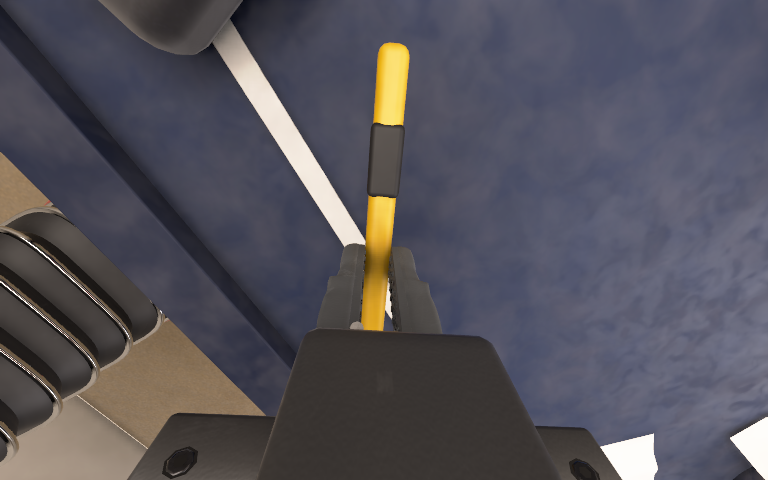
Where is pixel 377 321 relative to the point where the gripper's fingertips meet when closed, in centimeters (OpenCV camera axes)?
(0.0, 3.6, 0.6)

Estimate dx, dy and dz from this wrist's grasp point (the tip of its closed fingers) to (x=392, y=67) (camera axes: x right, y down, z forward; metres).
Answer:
(0.007, -0.085, -0.037)

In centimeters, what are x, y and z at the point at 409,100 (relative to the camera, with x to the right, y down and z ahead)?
(2.0, -11.0, 24.0)

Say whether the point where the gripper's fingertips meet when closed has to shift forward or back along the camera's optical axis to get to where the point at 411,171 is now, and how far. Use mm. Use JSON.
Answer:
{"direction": "forward", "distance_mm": 93}

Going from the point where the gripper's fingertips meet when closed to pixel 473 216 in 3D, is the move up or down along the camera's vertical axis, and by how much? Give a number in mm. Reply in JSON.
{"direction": "up", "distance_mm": 32}

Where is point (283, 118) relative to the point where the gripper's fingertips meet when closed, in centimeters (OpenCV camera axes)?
(-7.4, -10.5, 6.9)

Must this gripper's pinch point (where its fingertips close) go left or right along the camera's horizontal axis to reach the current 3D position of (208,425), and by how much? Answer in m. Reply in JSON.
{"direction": "left", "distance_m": 0.028}

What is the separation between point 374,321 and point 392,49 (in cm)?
13.6

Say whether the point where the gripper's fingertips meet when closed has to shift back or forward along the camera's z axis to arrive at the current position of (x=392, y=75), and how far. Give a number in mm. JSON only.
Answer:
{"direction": "back", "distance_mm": 36}

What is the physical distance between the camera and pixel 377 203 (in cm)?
15.1

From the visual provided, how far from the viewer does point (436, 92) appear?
239 mm

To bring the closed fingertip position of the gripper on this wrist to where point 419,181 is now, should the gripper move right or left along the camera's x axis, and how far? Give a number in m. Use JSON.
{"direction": "right", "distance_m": 0.035}

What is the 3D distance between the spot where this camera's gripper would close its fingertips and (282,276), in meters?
0.159

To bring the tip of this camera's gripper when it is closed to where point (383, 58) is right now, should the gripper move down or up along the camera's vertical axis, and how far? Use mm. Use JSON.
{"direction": "up", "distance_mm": 88}

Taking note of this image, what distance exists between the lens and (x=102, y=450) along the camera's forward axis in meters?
1.281

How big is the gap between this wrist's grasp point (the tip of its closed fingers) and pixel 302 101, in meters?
0.149

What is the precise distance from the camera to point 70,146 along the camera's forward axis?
0.218m

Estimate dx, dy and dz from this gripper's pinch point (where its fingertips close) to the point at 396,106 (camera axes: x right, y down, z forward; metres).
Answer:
(0.009, -0.070, -0.032)
